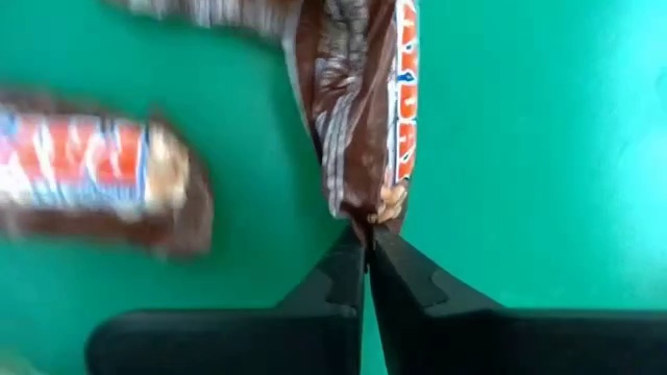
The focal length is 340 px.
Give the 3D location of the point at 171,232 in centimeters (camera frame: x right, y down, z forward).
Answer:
(-4.1, 1.2, 8.7)

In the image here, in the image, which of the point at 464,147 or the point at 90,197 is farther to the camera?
the point at 464,147

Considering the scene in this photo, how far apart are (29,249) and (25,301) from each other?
0.015 m

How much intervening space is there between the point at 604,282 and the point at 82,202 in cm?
19.2

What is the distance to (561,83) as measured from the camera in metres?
0.145

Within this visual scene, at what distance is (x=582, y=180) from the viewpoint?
14.5 centimetres

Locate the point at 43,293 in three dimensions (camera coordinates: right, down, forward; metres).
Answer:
(-0.083, 0.031, 0.097)

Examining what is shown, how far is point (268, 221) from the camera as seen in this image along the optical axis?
0.371ft

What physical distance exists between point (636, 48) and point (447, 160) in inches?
4.21

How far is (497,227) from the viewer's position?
0.442 feet

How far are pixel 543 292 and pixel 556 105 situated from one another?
3.09 inches

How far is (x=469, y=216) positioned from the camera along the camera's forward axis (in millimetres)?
132

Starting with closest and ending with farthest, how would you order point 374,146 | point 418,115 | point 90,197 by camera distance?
point 90,197 → point 374,146 → point 418,115

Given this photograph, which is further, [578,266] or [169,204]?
[578,266]

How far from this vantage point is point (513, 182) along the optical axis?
13.7 cm

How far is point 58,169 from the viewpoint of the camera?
75 millimetres

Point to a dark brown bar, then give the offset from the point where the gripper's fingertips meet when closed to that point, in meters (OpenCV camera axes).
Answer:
(354, 104), offset (-0.004, -0.042, -0.011)

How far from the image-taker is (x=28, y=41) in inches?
3.88
